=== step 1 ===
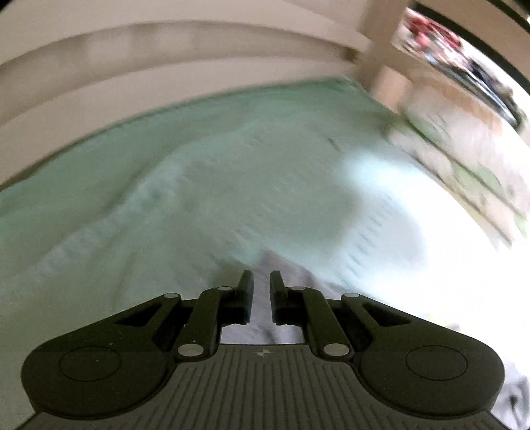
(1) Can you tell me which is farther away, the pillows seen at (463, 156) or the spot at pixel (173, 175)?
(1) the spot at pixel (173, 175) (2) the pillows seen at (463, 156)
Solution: (2) the pillows seen at (463, 156)
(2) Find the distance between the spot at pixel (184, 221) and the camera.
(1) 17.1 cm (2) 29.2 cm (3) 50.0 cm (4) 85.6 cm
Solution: (2) 29.2 cm
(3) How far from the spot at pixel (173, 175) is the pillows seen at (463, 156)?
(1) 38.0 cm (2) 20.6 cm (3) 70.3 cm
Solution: (3) 70.3 cm
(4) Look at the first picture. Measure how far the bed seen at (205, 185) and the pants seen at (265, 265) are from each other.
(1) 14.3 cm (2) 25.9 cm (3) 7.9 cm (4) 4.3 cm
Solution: (1) 14.3 cm
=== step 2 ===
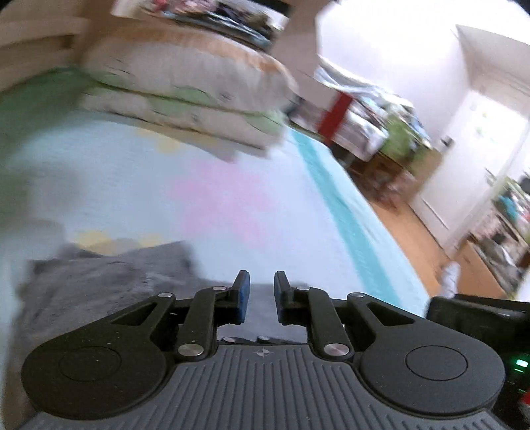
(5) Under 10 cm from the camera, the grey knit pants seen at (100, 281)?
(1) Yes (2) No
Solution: (2) No
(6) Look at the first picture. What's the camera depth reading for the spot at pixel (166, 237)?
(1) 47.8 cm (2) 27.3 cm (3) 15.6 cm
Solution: (2) 27.3 cm
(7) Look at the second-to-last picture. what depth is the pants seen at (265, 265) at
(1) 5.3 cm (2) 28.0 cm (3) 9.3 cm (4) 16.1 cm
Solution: (2) 28.0 cm
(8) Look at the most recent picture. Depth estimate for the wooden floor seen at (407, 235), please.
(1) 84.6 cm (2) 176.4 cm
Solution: (2) 176.4 cm
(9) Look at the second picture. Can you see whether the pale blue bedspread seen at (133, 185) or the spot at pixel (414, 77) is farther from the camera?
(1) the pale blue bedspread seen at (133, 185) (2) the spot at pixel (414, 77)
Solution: (2) the spot at pixel (414, 77)
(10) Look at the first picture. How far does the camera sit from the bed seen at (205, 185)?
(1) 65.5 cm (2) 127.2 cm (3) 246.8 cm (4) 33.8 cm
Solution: (4) 33.8 cm
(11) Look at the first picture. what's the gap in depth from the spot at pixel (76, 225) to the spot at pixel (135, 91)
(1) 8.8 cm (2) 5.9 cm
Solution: (2) 5.9 cm
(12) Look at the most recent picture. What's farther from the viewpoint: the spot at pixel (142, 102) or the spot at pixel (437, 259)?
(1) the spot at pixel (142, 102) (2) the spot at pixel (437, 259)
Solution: (2) the spot at pixel (437, 259)
